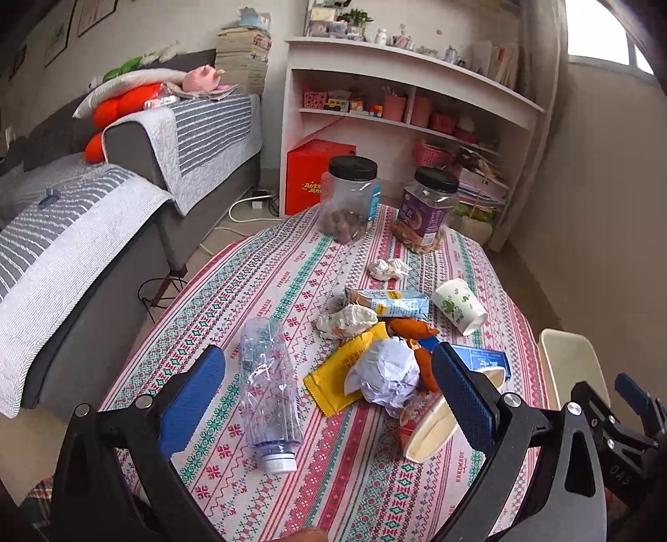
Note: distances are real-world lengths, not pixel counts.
(1) Distance of point (391,204) relative to point (284,176)?
Solution: approx. 60.4 centimetres
(2) distance from camera to point (261,290)?
Solution: approx. 40.1 centimetres
(3) Please report the distance between the lens and point (469,407).
Solution: approx. 7.0 centimetres
(4) Order point (284,176) and point (282,387) by distance to the camera: which is closest?
Solution: point (282,387)
(5) Distance from camera: which is greater, point (391,204) or point (184,363)?
Solution: point (391,204)
(6) How far is point (282,387) located from point (261,290)?
Solution: approx. 17.0 centimetres
(7) Estimate, in the real 3D scene, the distance from point (527,236) to point (469,407).
Solution: approx. 120.5 centimetres
